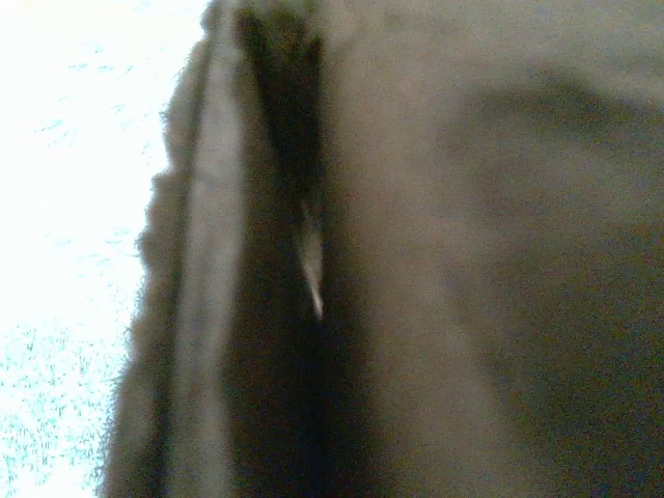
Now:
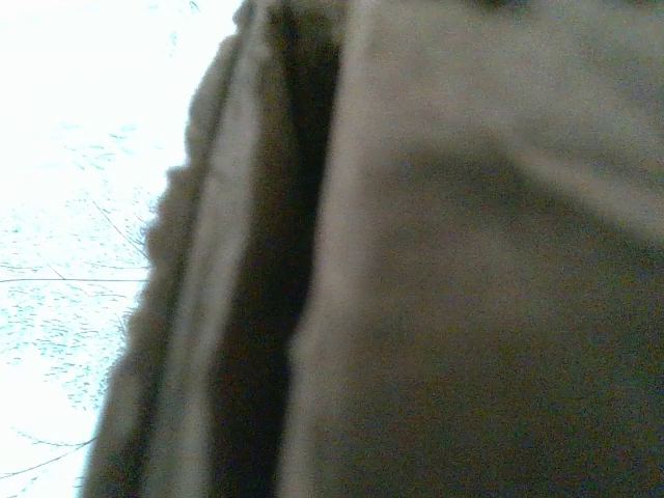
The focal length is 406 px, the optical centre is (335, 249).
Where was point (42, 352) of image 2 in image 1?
[69, 462]
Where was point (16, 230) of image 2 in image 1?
[28, 348]
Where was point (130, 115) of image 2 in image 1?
[120, 220]
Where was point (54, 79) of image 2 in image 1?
[46, 201]
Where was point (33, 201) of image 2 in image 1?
[42, 317]
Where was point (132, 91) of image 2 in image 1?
[119, 199]
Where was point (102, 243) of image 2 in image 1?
[113, 343]
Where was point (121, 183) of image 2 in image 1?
[123, 283]
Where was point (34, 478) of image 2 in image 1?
out of view
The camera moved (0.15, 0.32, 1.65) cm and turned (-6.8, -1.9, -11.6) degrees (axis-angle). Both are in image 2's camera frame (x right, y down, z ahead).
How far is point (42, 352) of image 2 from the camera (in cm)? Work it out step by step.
Same point in image 1: (69, 462)
Lens distortion: small
Without the rotation = (69, 462) rotated by (6.8, 1.9, 11.6) degrees = (69, 349)
Disparity in x = 69 - 42 = 27 px
Pixels from centre = 69 - 335 = -266 px
Depth = (focal length * move right - pixels from centre * move ahead) / disparity = (406 * 0.15 - (-266) * 1.65) / 27 = (60.9 - (-438.9)) / 27 = 499.8 / 27 = 18.5 cm
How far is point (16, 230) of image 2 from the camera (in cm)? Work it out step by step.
Same point in image 1: (28, 348)
Lens distortion: small
Without the rotation = (28, 348) rotated by (6.8, 1.9, 11.6) degrees = (44, 237)
Disparity in x = 44 - 16 = 28 px
Pixels from centre = 44 - 335 = -291 px
Depth = (focal length * move right - pixels from centre * move ahead) / disparity = (406 * 0.15 - (-291) * 1.65) / 28 = (60.9 - (-480.15)) / 28 = 541.05 / 28 = 19.3 cm
